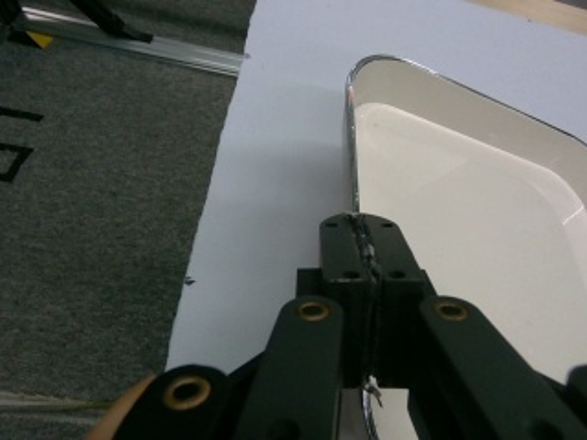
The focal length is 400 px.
**Question:** In this picture, how far from the camera is the surface at 525,178 (centimeters)? Return JSON.
**Answer:** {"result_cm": 19.7}

**Question:** Camera-to-surface at 415,235 range (centimeters)? Return JSON.
**Answer:** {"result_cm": 16.5}

**Question:** Depth check: which is nearer the camera, the surface at 221,37 or the surface at 151,109? Return JSON.
**Answer:** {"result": "surface at 151,109"}

